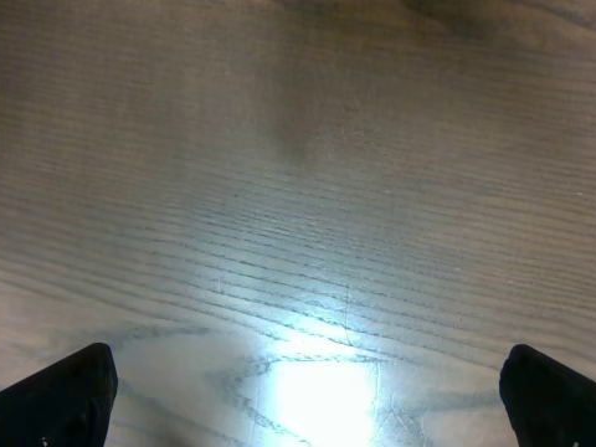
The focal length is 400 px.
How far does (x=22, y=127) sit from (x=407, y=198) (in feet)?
0.710

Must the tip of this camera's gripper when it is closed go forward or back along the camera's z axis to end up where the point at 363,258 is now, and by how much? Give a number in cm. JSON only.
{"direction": "forward", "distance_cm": 13.1}

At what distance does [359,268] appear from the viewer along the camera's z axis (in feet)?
0.746

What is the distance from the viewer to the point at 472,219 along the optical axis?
0.711 ft

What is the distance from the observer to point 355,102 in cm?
20.9

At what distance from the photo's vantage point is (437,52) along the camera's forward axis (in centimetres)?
20.1

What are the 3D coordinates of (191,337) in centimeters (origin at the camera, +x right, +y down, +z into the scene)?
(-6.4, 6.9, 24.5)

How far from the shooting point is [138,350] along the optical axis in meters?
0.250

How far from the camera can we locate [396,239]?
222 mm

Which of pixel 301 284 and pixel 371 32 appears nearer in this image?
pixel 371 32

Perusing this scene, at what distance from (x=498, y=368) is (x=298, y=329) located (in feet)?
0.394

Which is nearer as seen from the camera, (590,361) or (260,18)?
(260,18)

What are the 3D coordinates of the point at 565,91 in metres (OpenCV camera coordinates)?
(0.136, -0.067, 0.200)

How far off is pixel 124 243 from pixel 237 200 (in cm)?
7.2

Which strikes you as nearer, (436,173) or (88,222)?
(436,173)

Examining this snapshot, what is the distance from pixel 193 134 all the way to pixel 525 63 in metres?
0.175

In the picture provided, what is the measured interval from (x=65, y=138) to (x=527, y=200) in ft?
0.836

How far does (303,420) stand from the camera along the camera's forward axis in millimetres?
251

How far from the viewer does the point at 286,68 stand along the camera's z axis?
0.684 ft

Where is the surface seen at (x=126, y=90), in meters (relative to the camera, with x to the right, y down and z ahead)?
(-0.092, -0.071, 0.217)

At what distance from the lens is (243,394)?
9.85 inches

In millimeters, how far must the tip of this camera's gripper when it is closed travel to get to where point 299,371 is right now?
159

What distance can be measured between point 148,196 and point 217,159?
0.046m

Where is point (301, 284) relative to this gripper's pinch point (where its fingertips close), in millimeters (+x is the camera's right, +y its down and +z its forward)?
(1, 1, 137)

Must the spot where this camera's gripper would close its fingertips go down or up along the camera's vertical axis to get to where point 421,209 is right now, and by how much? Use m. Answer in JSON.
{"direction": "up", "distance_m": 0.042}
